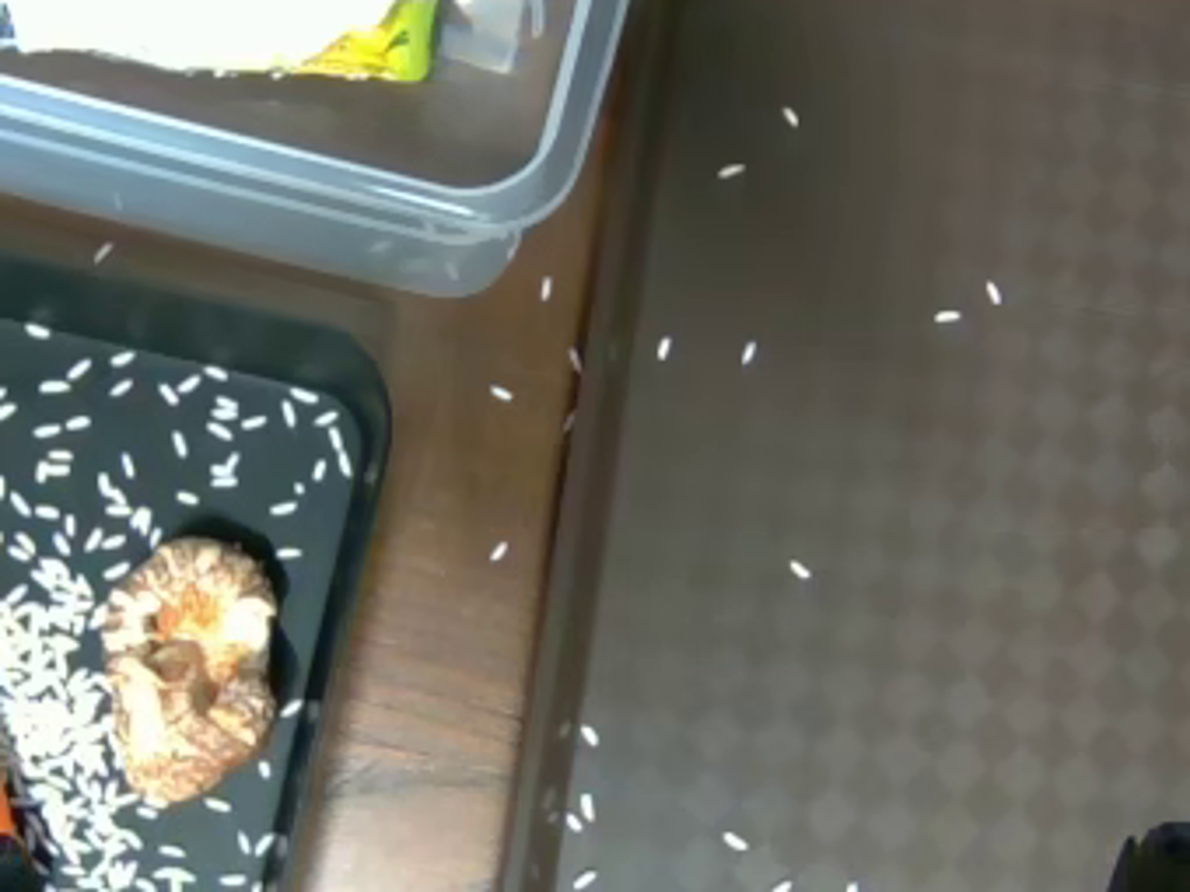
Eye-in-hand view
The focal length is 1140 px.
- Guess the length of the small brown wrinkled food chunk near (190, 606).
- 0.062 meters
- What would you say the width of the small brown wrinkled food chunk near (190, 606) is?
- 0.036 meters
- I need the actual distance from the shallow black tray near (1170, 501) to the small brown wrinkled food chunk near (190, 606), not the on-screen one.
- 0.276 meters
- how far away is the small brown wrinkled food chunk near (190, 606) from the camera in this shot
- 0.282 meters
